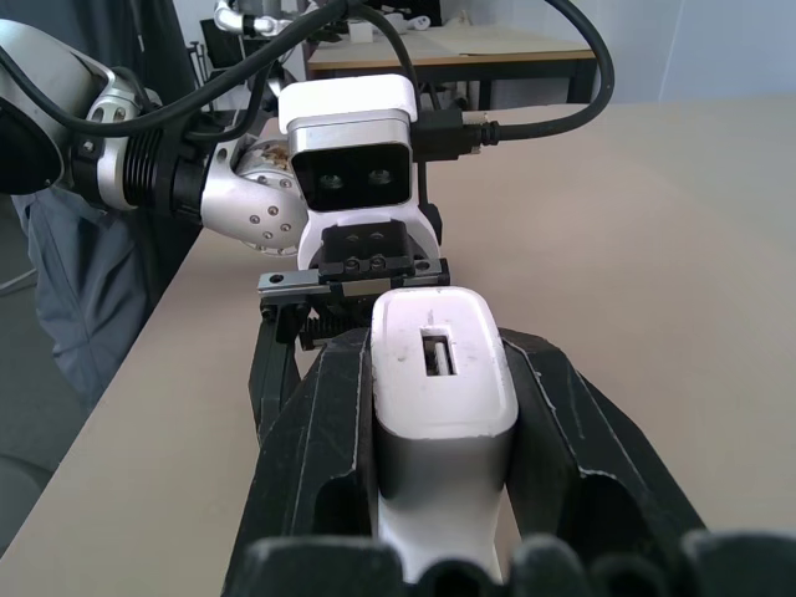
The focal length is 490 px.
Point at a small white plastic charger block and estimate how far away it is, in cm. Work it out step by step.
Location: (379, 92)
Opposite edges: (279, 109), (413, 96)
Size in the image = sqrt((413 - 279)^2 + (109 - 96)^2) = 135 px
Real size ≈ 4.4 cm
Distance from the camera = focal length * real size / size in the image = 490 * 4.4 / 135 = 16.0 cm
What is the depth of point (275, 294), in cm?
17.9
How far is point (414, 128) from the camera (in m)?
0.176
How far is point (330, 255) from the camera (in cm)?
18.4
